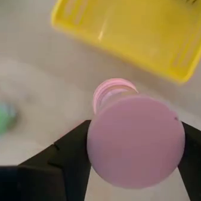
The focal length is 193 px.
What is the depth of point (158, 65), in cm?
23.9
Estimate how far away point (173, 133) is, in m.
0.08
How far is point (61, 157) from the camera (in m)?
0.06
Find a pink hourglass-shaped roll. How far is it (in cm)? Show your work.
Pixel: (135, 137)
Opposite edges: (88, 128), (184, 142)
Span in pixels = √((184 - 88)² + (142 - 128)²) = 97 px
Real span ≈ 4.3 cm
Depth = focal length × real span / span in pixels = 193 × 4.3 / 97 = 8.6 cm
